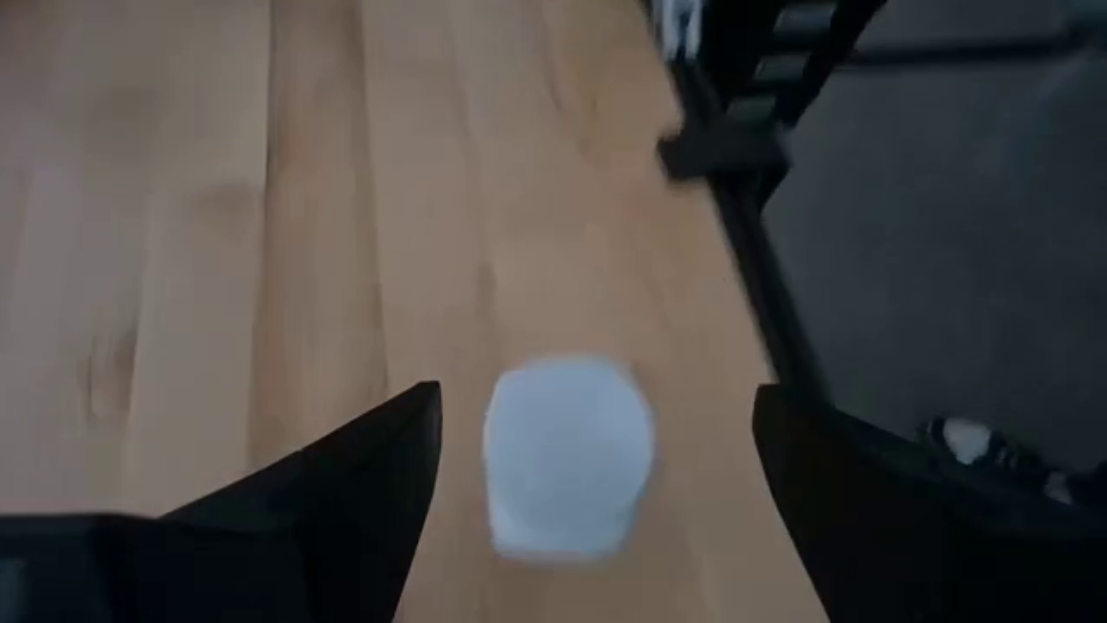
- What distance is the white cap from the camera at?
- Close to 125 millimetres.
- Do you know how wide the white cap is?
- I'd estimate 37 millimetres.
